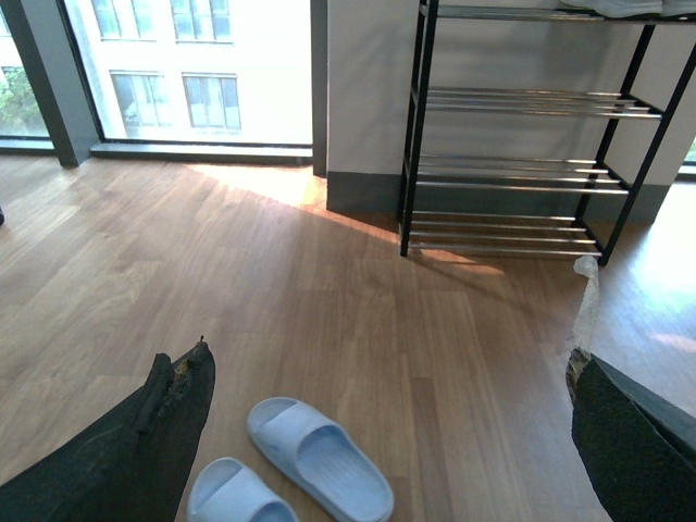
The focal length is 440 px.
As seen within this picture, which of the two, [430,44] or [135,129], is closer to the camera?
[430,44]

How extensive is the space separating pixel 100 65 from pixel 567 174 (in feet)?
5.214

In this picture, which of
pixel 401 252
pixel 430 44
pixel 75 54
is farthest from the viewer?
pixel 75 54

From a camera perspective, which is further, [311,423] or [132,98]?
[132,98]

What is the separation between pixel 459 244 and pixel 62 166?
1.392m

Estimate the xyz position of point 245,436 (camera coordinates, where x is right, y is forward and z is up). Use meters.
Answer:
(-0.154, 0.650, -0.255)

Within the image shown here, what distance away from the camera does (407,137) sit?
1.113 m

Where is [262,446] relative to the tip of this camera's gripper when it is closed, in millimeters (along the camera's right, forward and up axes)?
(-131, 517, -235)

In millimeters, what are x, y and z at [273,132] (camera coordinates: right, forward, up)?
(-288, 1683, 525)

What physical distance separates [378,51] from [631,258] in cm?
78.9

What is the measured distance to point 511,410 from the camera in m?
0.688

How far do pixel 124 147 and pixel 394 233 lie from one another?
1.131 meters

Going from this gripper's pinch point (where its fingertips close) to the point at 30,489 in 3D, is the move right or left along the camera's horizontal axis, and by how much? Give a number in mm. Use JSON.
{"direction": "left", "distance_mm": 52}

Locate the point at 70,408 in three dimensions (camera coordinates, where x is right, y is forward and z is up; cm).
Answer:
(-43.5, 67.5, -22.1)

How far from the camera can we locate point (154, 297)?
89.9 cm

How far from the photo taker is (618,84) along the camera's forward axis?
3.357 ft

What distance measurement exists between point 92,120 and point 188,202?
617 millimetres

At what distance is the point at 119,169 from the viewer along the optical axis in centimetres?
151.3

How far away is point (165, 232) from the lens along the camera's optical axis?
1.143 m

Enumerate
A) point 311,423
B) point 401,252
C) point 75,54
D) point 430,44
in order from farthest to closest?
point 75,54
point 401,252
point 430,44
point 311,423

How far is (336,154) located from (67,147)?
3.312 ft

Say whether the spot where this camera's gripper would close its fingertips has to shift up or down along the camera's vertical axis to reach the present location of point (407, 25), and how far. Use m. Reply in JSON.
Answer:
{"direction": "up", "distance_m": 0.565}

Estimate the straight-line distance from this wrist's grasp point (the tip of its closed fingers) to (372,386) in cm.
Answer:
64.3

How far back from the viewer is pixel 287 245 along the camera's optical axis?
42.58 inches

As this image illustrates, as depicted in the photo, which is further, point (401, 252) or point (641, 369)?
point (401, 252)

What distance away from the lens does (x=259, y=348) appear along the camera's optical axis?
0.783 metres

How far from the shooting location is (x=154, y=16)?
1.502 m
